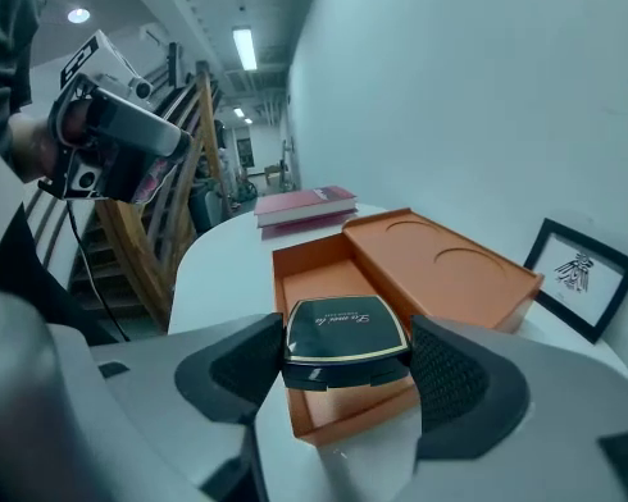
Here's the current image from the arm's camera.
depth of point (260, 81)
Answer:
2.859 meters
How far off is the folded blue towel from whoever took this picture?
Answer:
Not in view
